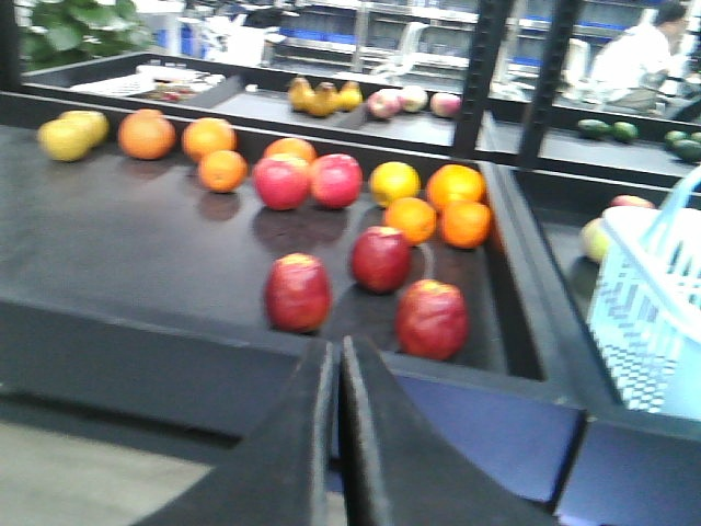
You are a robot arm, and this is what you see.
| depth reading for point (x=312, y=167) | 92 cm |
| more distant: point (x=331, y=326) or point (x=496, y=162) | point (x=496, y=162) |
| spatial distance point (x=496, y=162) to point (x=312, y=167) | 45 cm |
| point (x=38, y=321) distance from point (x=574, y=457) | 45 cm |
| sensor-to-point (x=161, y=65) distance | 188 cm |
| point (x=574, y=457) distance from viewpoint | 42 cm |
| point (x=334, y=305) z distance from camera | 65 cm |
